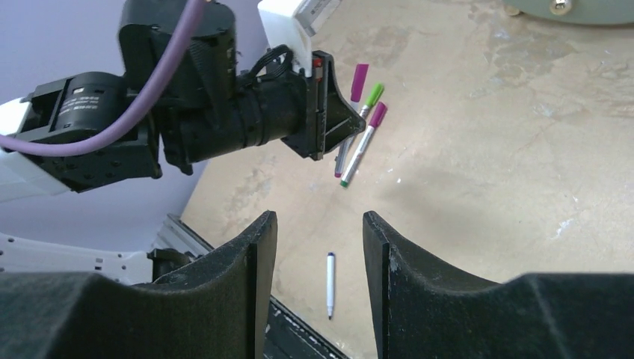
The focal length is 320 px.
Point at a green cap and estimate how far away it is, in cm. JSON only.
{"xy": [377, 90], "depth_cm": 50.8}
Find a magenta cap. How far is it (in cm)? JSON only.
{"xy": [381, 108], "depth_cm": 48.9}
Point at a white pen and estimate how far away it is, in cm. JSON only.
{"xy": [331, 254], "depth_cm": 45.7}
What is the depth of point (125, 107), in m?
0.232
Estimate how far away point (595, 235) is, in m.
0.295
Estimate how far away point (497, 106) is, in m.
0.392
